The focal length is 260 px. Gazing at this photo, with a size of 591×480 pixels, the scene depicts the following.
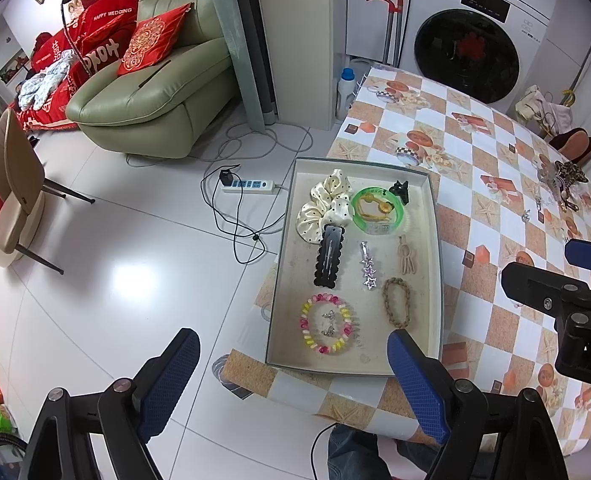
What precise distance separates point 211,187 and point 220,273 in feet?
1.321

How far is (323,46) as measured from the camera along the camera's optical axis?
0.780m

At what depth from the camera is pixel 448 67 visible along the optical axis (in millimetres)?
814

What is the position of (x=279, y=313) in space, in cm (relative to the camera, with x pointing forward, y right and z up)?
(31.3, -2.0, -9.0)

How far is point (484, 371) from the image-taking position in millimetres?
264

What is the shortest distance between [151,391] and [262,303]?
0.264m

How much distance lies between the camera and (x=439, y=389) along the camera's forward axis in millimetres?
66

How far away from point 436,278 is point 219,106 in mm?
1124

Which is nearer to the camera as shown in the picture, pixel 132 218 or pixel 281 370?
pixel 281 370

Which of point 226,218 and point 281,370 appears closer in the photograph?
point 281,370

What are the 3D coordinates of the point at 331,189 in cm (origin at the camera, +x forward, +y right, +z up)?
(34.5, 4.8, 6.8)

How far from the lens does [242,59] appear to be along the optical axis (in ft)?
2.706

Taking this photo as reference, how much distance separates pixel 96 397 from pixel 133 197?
4.399 feet

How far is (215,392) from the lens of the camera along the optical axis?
766 mm

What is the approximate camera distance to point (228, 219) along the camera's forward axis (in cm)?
103.5

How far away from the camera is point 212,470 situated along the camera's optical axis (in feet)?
2.080

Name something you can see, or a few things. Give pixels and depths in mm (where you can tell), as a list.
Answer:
- pink-and-yellow beaded bracelet [326,324]
- silver star clip [367,265]: 327 mm
- cream polka-dot scrunchie [326,208]: 349 mm
- beige clip [407,256]: 334 mm
- green sofa [151,93]: 697 mm
- braided brown bracelet [396,302]

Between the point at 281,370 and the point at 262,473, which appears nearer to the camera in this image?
the point at 281,370
